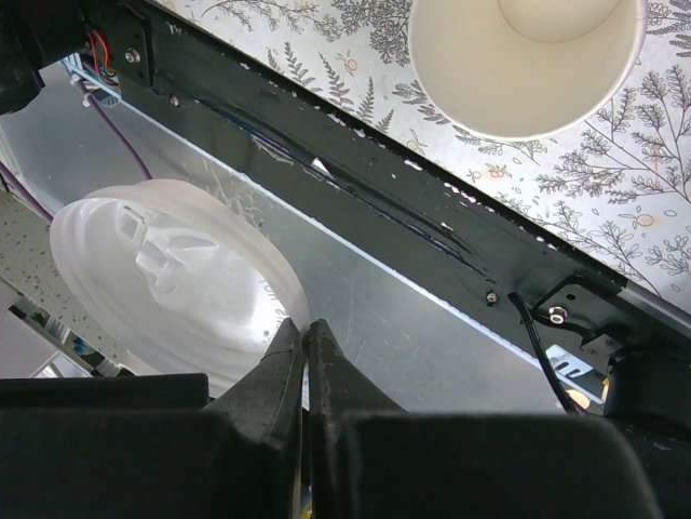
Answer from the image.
more remote of the round white plastic lid seen at (162, 271) and the open tan paper cup seen at (522, 60):
the open tan paper cup
distance from camera to the surface at (217, 318):
7 inches
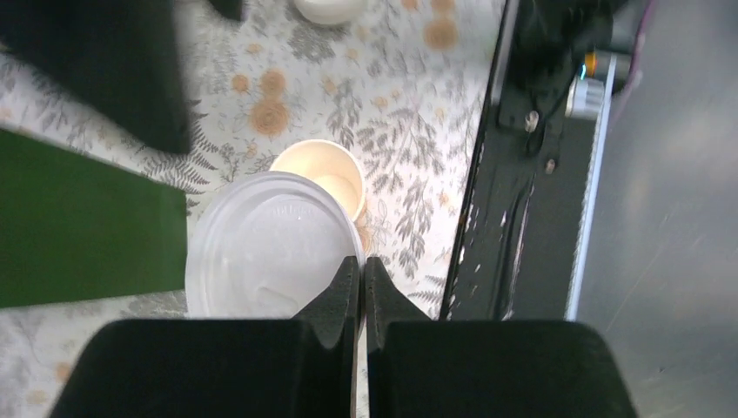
more remote of the surface at (595, 133) and the round white lid seen at (265, 249):
the surface at (595, 133)
distance from camera to the surface at (139, 281):
13 inches
